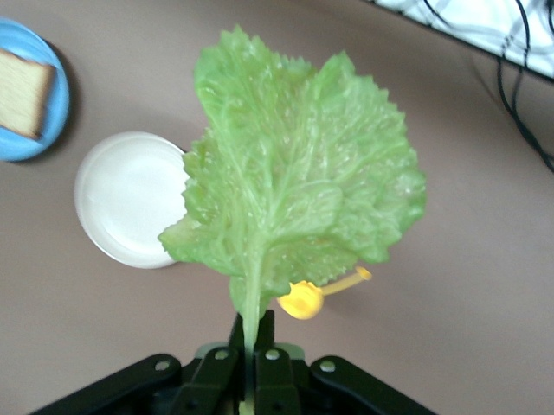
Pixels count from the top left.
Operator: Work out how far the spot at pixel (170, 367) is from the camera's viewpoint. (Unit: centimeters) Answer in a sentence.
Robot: The camera depth at the spot at pixel (170, 367) is 10.9 cm.
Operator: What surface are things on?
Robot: A plain greyish-brown tabletop
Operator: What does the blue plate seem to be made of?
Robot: It seems to be made of plastic.
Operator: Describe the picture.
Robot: A black gripper holds a green lettuce leaf above a greyish-brown surface with a white plate, a slice of bread on a blue plate, a yellow object partly hidden by the leaf, and some dark cables in the corner.
